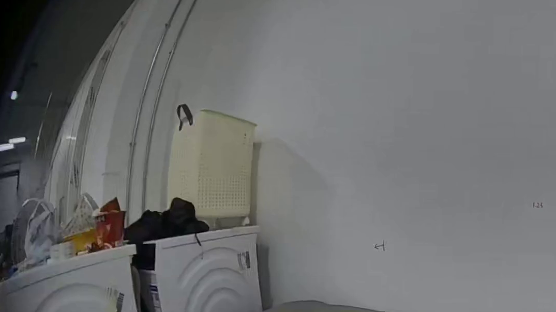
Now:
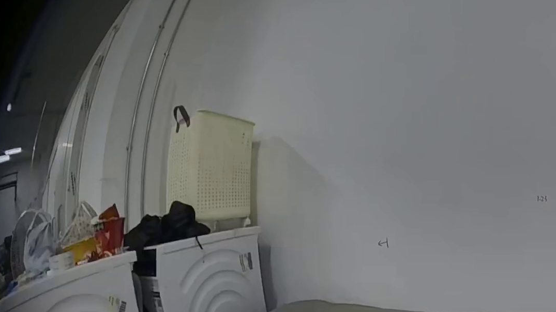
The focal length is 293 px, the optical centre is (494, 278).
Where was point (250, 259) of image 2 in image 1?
[248, 257]
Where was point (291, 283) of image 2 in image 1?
[288, 283]
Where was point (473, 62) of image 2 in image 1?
[473, 68]
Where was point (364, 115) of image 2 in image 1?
[365, 119]
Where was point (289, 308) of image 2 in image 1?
[285, 307]
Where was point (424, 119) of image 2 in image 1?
[423, 124]
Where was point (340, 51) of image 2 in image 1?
[342, 55]
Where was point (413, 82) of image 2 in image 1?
[413, 88]
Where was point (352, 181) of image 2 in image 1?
[350, 184]
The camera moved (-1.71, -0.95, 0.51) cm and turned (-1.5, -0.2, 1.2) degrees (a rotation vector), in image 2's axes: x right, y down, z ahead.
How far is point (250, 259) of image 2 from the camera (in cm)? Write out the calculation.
Match in image 1: (248, 257)
Lens distortion: too large to triangulate
Depth by eye: about 97.6 cm
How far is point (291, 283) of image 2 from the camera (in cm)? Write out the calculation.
Match in image 1: (288, 283)
Lens distortion: too large to triangulate
Depth by eye: about 119.1 cm
